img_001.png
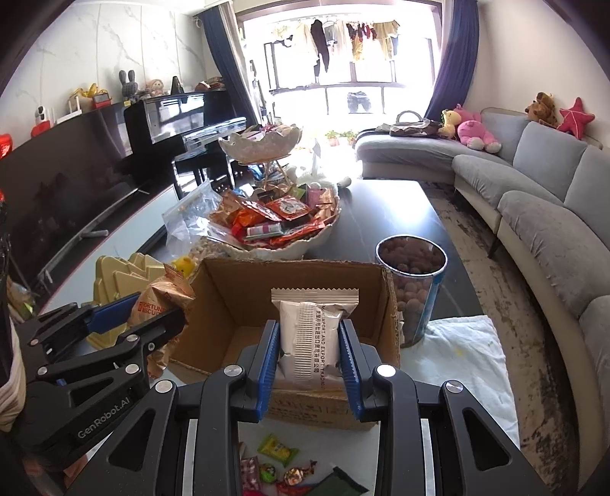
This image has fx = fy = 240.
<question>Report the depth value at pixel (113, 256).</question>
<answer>I'd say 97.1 cm.</answer>
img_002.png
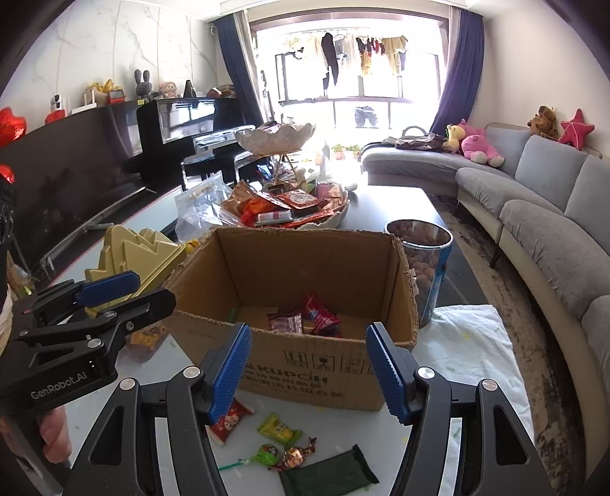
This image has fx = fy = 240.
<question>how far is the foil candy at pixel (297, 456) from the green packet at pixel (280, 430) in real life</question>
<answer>~3.8 cm</answer>
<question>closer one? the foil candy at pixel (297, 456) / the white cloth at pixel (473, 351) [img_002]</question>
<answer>Pretty sure it's the foil candy.</answer>
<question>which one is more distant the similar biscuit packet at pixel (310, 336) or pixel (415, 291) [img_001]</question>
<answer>Pixel (415, 291) is deeper.</answer>
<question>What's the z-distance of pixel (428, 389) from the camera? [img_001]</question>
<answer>That's 6.4 cm.</answer>
